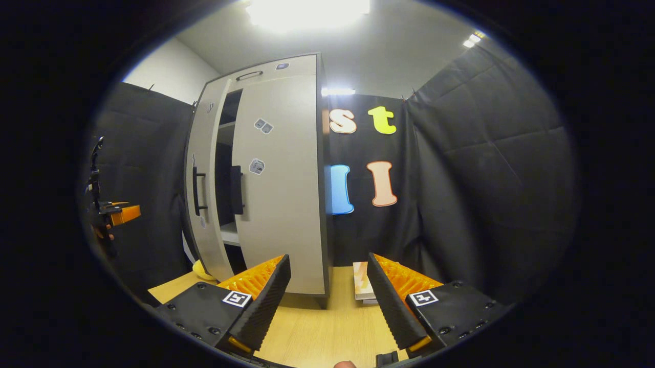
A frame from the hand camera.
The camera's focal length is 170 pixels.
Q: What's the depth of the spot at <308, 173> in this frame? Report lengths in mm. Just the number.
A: 413
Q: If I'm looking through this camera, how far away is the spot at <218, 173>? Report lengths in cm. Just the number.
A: 68.1
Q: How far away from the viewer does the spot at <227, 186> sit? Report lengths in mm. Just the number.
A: 739
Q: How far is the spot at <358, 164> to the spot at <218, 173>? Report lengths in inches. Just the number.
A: 31.8
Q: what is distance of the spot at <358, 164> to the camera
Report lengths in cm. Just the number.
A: 100.2
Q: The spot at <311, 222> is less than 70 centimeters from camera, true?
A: yes
